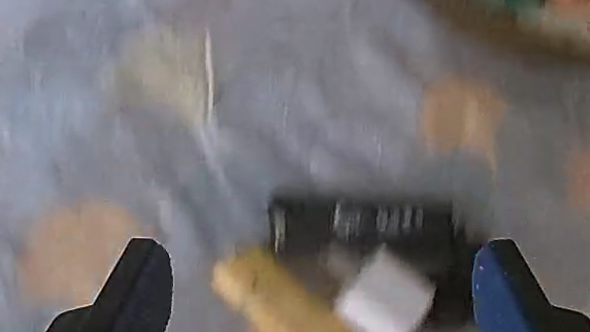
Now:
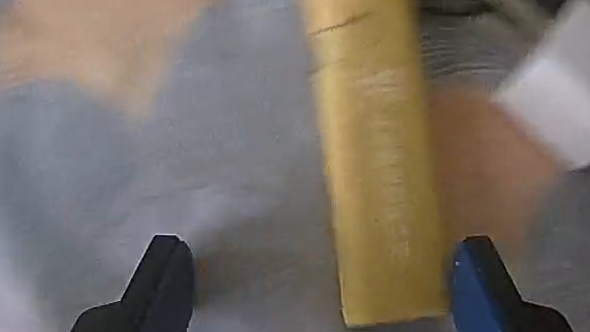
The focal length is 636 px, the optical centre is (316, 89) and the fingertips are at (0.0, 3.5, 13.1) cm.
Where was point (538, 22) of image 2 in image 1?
[350, 269]
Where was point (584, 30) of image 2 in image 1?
[380, 270]
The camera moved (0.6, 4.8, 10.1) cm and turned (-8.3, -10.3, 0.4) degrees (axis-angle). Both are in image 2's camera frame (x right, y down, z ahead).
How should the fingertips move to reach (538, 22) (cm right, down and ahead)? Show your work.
Same point in image 1: (350, 269)
Lens distortion: small
Corrected for the turn = (350, 269) rotated by (8.3, 10.3, -0.4) degrees = (465, 175)
Disparity in y = 175 − 22 = 153 px
Pixels from centre = 175 − 89 = 86 px
Depth = (focal length × move down − pixels from centre × move ahead) ÷ disparity = (636 × 4.8 − 86 × 10.1) ÷ 153 = (3052.8 − 868.6) ÷ 153 = 2184.2 ÷ 153 = 14.3 cm
Right of the camera ≈ 5.2 cm
Down from the camera ≈ -1.6 cm
Offset = (right, down, depth) − fingertips = (5.2, -1.6, 14.3) − (0.0, 3.5, 13.1) = (5.2, -5.1, 1.2) cm
Between the fingers? no
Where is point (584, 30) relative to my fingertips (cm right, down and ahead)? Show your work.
Same point in image 1: (380, 270)
Lens distortion: too large to triangulate
Depth ≈ 13.2 cm
Right of the camera ≈ 6.0 cm
Down from the camera ≈ -1.3 cm
Offset = (right, down, depth) − fingertips = (6.0, -1.3, 13.2) − (0.0, 3.5, 13.1) = (6.0, -4.8, 0.1) cm
Between the fingers? no
